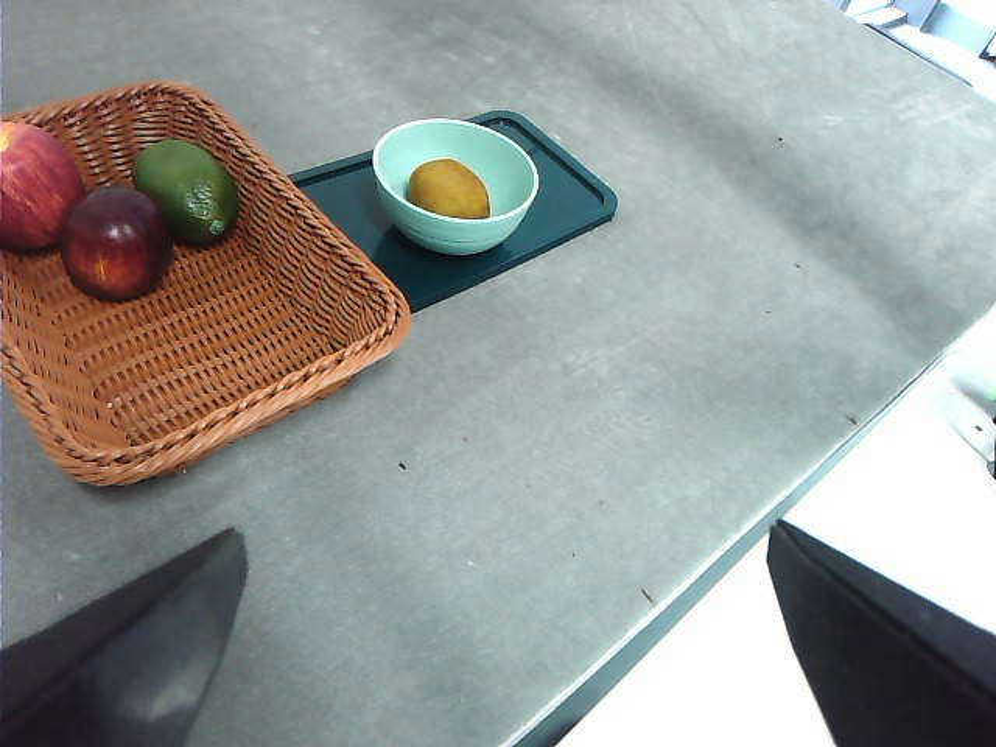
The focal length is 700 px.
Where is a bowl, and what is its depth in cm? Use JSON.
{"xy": [455, 234], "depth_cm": 50.3}
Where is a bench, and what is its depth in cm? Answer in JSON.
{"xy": [623, 389], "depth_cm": 48.8}
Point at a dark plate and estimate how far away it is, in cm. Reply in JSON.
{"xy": [561, 195], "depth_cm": 61.1}
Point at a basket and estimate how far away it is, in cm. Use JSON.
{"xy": [187, 333], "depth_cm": 44.1}
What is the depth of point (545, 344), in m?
0.503
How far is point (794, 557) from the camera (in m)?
0.110
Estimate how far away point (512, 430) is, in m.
0.449
